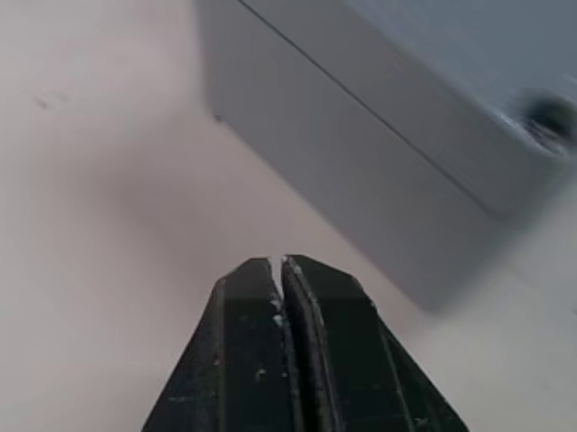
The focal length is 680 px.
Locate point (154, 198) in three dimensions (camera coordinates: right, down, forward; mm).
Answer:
(-29, -4, 142)

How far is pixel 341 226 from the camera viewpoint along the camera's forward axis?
0.140 m

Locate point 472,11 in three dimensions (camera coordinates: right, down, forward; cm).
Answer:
(2.4, -2.8, 9.4)

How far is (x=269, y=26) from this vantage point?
0.112m

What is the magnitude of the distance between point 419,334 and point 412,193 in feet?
0.114

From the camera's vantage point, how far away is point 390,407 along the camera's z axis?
0.211 feet

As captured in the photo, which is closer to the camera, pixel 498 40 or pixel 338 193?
pixel 498 40

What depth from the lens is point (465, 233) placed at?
109mm

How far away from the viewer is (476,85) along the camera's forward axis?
8.9 centimetres

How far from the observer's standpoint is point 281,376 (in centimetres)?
6.7

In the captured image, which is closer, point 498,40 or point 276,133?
point 498,40

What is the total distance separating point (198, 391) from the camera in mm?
66

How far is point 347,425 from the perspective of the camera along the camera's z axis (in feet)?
0.202

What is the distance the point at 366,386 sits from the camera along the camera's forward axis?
0.216 ft

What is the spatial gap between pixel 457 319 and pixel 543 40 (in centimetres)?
6.1

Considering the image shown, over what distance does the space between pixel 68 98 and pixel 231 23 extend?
0.052 m

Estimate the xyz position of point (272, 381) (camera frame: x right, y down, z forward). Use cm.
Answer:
(-0.2, 1.6, 6.6)

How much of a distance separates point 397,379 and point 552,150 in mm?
36

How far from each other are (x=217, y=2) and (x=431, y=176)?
0.048 metres

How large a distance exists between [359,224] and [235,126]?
1.37 inches
